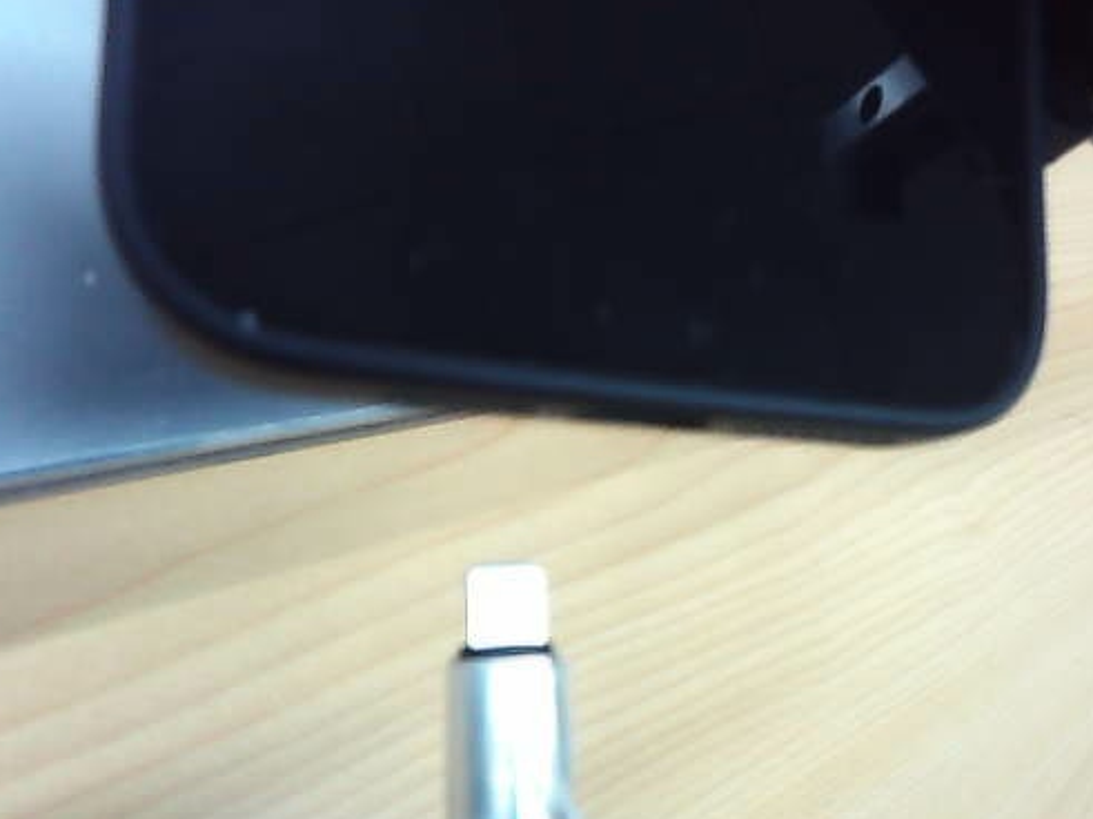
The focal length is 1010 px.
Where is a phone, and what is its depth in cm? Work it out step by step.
Pixel: (711, 210)
Endpoints: (110, 215), (1040, 215)
Size in the image = 1040 - 110 = 930 px
True size ~ 7.6 cm
Distance = focal length * true size / size in the image = 1010 * 7.6 / 930 = 8.3 cm
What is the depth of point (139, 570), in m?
0.148
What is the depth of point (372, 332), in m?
0.068
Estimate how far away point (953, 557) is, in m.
0.311
